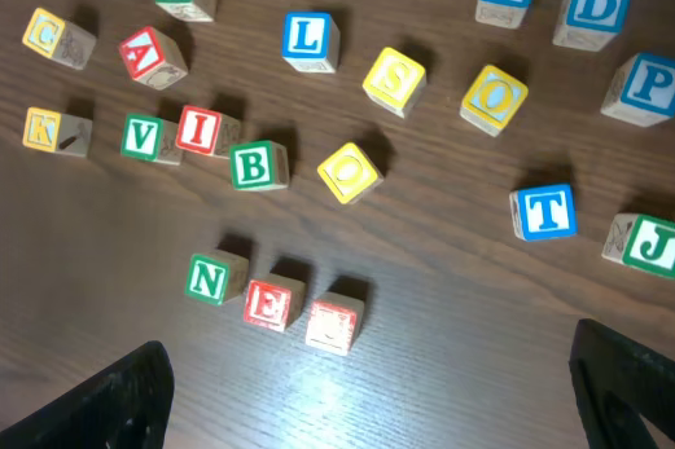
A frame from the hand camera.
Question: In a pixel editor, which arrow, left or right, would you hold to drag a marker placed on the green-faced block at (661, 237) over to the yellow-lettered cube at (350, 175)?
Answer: left

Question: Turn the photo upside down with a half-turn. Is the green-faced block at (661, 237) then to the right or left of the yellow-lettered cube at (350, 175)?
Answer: left

